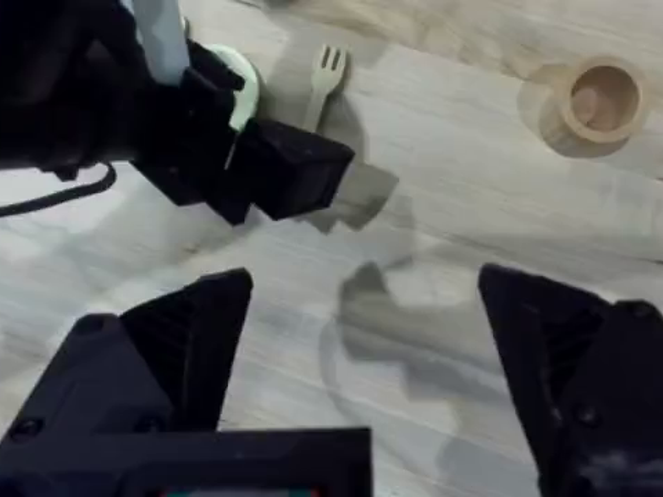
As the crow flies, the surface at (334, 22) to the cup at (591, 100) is 209 millimeters.
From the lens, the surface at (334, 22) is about 408 millimeters away.
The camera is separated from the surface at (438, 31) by 395 millimeters.
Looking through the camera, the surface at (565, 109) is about 326 millimeters away.
